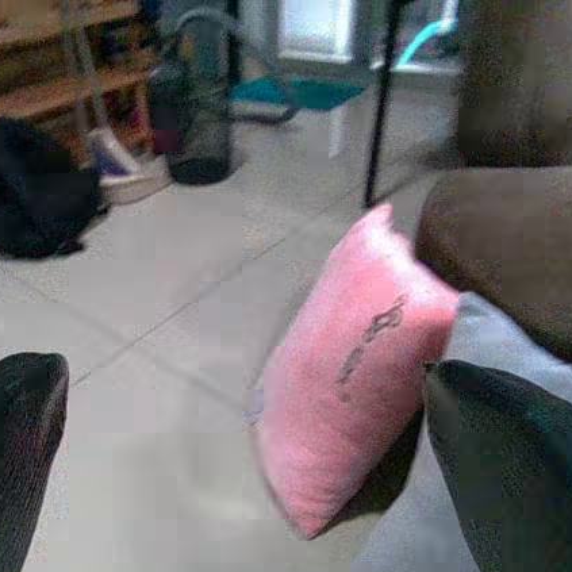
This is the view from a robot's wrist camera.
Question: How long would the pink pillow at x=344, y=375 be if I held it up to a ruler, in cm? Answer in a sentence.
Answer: Measured end to end, the pink pillow at x=344, y=375 is approximately 34.7 centimeters.

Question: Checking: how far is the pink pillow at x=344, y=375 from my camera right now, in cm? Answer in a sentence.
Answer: Along the camera's viewing axis, the pink pillow at x=344, y=375 is 62.2 centimeters out.

